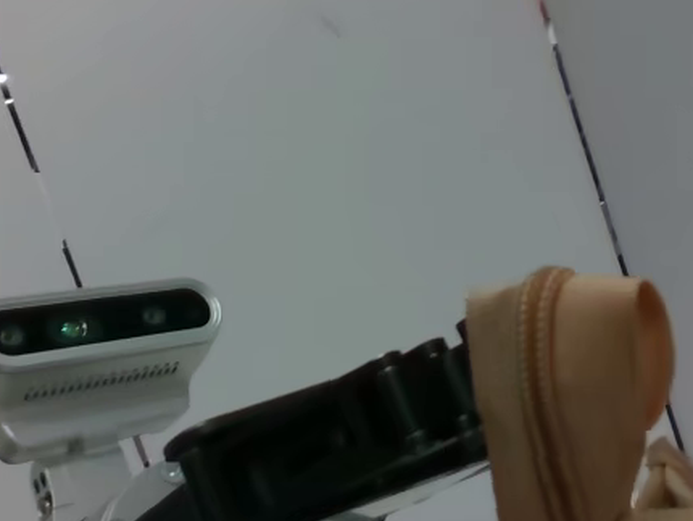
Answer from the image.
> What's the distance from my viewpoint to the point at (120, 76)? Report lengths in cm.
72.0
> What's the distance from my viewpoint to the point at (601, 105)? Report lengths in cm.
78.3
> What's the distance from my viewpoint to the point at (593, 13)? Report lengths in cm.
76.3
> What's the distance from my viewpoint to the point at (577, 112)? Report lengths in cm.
82.0
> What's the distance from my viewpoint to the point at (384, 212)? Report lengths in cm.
77.6
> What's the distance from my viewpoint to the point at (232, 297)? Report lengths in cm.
74.0
